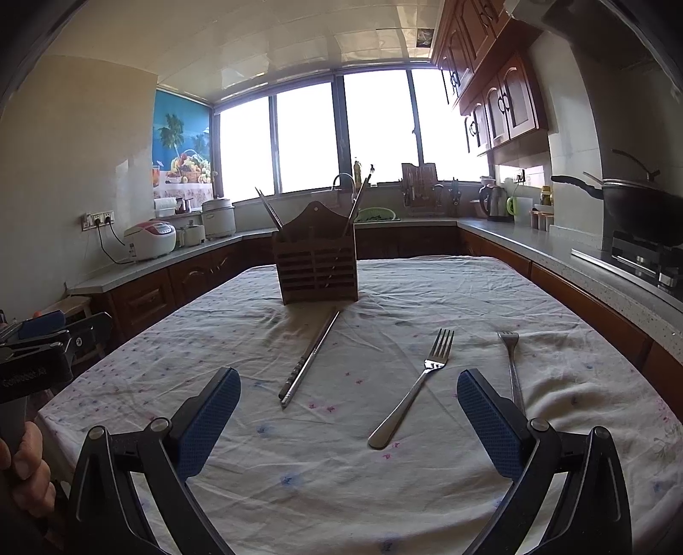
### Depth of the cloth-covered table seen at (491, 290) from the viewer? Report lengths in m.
It's 0.45 m away.

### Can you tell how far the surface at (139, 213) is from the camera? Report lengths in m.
I'd estimate 1.30 m.

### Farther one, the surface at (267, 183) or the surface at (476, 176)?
The surface at (267, 183) is further.

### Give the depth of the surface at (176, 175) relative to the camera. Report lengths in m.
The camera is 1.75 m from the surface at (176, 175).

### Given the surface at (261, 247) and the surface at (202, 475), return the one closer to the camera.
Closer: the surface at (202, 475)

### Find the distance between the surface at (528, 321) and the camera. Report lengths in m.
Its depth is about 0.32 m.

